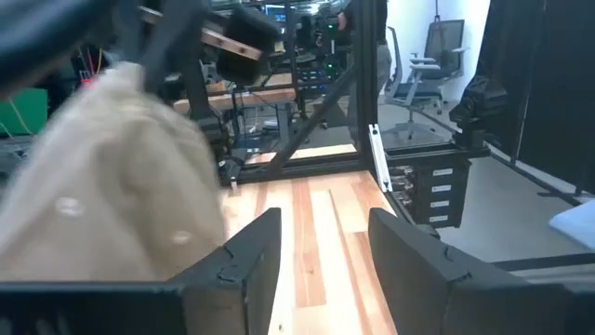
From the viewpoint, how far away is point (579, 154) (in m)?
1.99

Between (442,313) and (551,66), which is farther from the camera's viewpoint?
(551,66)

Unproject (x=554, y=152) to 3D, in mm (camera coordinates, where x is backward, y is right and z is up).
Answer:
(-2175, 1864, 133)

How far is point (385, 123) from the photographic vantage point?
3.34 metres

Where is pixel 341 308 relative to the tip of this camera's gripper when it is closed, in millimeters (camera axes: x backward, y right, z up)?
(-244, 40, -143)

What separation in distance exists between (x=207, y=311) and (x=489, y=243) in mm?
1994

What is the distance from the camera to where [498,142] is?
2715mm

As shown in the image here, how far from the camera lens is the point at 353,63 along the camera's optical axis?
0.60 m

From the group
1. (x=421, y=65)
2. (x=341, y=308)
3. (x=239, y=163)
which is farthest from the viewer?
(x=421, y=65)

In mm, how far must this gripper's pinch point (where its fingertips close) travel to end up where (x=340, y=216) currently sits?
435

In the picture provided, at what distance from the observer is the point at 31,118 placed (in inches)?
178.33

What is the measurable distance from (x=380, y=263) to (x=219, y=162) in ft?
2.13

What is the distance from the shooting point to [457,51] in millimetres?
3782

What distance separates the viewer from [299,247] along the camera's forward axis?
469 mm

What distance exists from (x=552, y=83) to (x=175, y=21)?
2.70 meters

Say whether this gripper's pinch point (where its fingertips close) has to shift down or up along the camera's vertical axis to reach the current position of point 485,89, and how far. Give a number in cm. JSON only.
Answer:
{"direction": "up", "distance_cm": 18.9}

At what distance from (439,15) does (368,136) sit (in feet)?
12.98

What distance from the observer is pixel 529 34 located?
220.9 centimetres

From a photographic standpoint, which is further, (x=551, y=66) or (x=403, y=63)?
(x=403, y=63)

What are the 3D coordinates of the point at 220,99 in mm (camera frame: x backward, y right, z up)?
(-1874, -490, 444)

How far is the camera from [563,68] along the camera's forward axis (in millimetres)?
2002

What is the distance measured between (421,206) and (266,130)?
2.77 metres

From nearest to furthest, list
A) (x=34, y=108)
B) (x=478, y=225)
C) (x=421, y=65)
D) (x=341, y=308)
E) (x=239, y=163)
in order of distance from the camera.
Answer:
(x=341, y=308), (x=239, y=163), (x=478, y=225), (x=421, y=65), (x=34, y=108)

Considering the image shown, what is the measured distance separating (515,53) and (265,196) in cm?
267.7

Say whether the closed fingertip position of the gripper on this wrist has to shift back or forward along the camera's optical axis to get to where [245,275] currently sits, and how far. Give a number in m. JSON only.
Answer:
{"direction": "back", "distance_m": 0.049}

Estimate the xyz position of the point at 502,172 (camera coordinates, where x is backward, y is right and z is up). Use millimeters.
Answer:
(-2434, 1656, -18)

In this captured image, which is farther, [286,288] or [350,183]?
[350,183]
